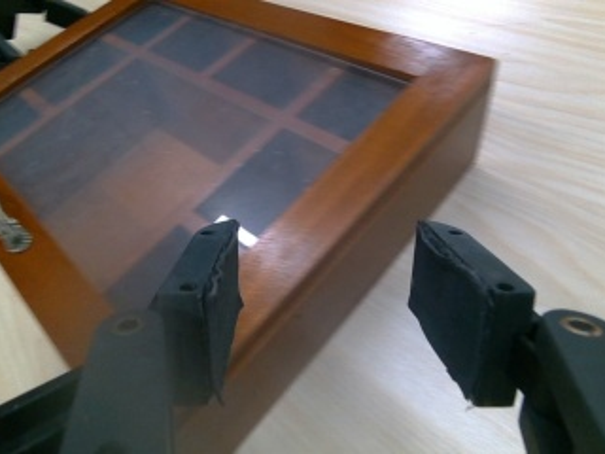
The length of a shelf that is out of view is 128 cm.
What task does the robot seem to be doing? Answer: Possibly opening or handling a box
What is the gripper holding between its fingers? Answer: Nothing, its jaws are open
What depth does the camera see point x=498, y=203 at, in cm? Roughly is fine. Spell it out. Answer: twenty-one centimetres
Estimate the distance between the camera and the small metal clasp located at x=2, y=222. I need it in cm. Roughly is fine. Spell it out. Answer: seventeen centimetres
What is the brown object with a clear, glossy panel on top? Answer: A wooden display box
Is the separation between point x=271, y=422 and the camera under 20 centimetres? (Y/N) Answer: Y
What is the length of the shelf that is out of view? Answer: The shelf is 128 cm long.
